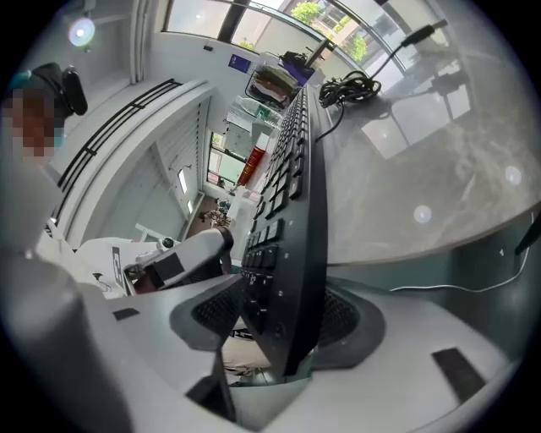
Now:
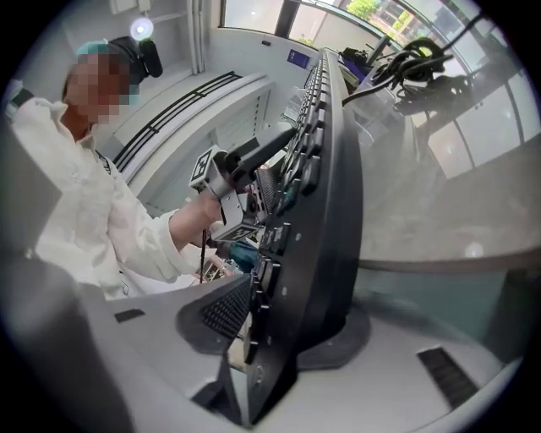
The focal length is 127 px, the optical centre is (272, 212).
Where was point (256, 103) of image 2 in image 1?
[197, 110]
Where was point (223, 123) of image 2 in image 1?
[164, 135]
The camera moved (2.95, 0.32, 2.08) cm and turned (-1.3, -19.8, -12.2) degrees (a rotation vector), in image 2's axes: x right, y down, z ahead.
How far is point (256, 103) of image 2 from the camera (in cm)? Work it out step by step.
Same point in image 1: (197, 110)
Lens distortion: too large to triangulate
Depth by eye ≈ 297.0 cm
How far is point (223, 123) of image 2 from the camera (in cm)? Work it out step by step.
Same point in image 1: (164, 135)
Lens distortion: too large to triangulate
Depth by eye ≈ 254.2 cm
